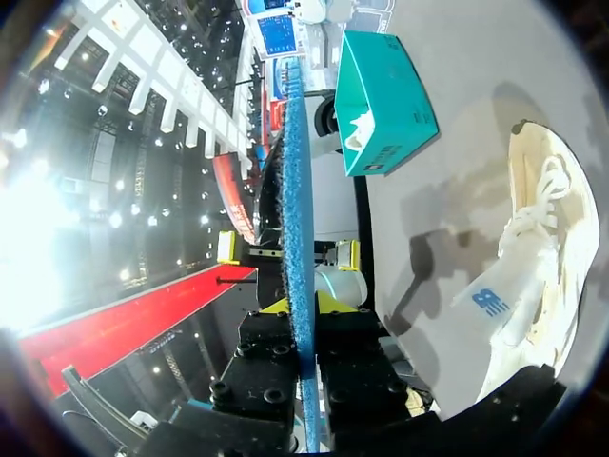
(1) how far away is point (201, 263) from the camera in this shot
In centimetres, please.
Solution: 582.9 centimetres
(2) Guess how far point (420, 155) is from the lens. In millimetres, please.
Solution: 403 millimetres
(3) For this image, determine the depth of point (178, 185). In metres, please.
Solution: 5.092 metres
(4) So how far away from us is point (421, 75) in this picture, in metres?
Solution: 0.298 metres
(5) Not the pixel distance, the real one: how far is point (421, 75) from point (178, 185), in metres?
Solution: 6.379 metres
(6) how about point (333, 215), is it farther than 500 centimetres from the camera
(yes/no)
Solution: No
